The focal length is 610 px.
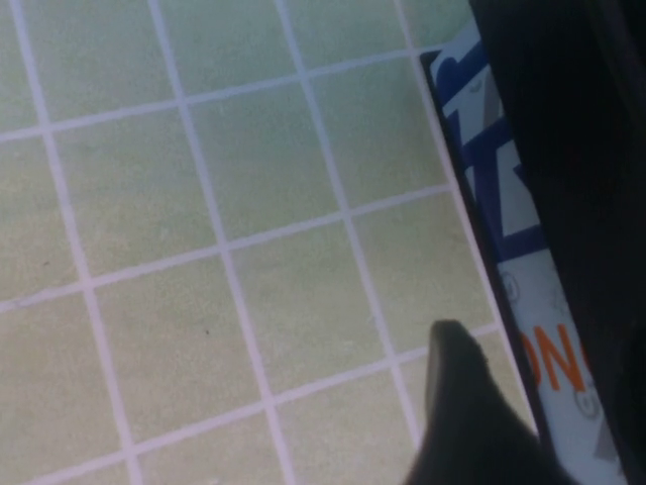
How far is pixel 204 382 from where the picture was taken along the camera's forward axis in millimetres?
178

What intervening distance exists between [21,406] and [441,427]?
13.2cm

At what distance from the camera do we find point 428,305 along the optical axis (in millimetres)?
196

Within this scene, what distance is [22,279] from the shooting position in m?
0.173

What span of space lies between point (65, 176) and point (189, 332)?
0.059m

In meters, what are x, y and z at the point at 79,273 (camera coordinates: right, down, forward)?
(-0.069, 0.005, 0.177)

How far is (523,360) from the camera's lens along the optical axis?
19.5cm

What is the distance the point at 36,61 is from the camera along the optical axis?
186mm

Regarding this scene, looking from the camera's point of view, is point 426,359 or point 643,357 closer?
point 643,357

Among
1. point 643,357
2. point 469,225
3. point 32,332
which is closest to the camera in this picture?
point 643,357

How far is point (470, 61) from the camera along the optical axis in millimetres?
187

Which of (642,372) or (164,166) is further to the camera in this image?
(164,166)

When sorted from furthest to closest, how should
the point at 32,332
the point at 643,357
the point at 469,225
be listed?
1. the point at 469,225
2. the point at 32,332
3. the point at 643,357

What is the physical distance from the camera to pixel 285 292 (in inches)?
7.40

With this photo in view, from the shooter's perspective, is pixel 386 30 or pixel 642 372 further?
pixel 386 30

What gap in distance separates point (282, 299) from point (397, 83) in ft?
0.276

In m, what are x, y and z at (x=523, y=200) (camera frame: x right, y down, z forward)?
(0.058, -0.016, 0.176)

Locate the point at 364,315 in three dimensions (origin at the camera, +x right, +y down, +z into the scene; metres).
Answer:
(0.014, 0.019, 0.192)

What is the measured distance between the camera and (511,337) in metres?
0.198

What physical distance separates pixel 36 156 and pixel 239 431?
3.93 inches

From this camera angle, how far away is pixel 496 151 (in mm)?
184

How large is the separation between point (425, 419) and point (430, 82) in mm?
113
